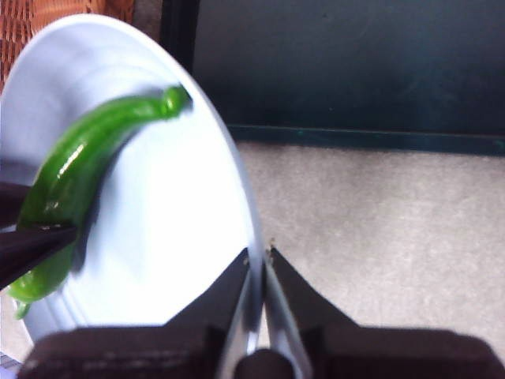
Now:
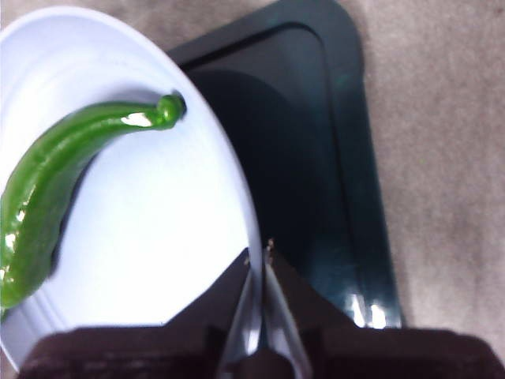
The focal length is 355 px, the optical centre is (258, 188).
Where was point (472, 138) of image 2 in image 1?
out of view
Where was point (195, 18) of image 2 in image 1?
out of view
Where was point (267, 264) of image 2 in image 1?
on the gripper
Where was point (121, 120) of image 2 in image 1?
moved
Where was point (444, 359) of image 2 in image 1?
on the gripper
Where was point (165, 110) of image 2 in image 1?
moved
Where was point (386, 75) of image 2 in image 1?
out of view
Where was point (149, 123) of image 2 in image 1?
moved
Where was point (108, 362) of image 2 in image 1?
on the gripper
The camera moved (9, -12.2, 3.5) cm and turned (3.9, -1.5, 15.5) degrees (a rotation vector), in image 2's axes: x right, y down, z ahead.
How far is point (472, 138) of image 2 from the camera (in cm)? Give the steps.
In image 1: out of view, so can't triangulate
Depth ≈ 12.5 cm
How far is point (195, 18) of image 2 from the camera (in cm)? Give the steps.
In image 1: out of view, so can't triangulate
Depth ≈ 17.9 cm
